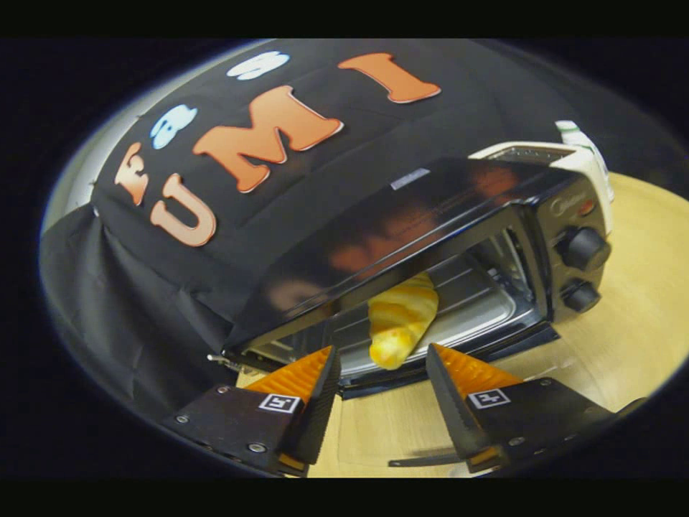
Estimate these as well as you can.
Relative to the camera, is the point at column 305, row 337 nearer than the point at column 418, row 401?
Nope.
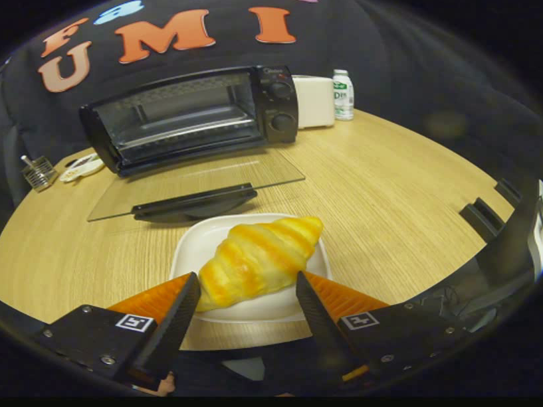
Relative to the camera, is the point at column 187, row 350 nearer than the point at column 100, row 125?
Yep.
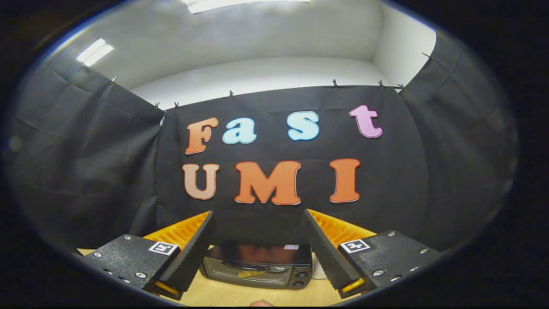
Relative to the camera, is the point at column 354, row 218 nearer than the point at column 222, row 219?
Yep.
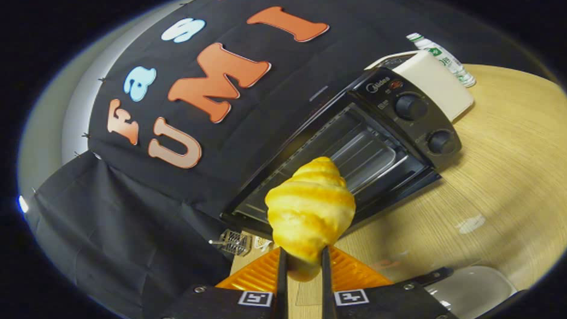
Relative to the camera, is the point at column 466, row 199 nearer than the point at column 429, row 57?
Yep.
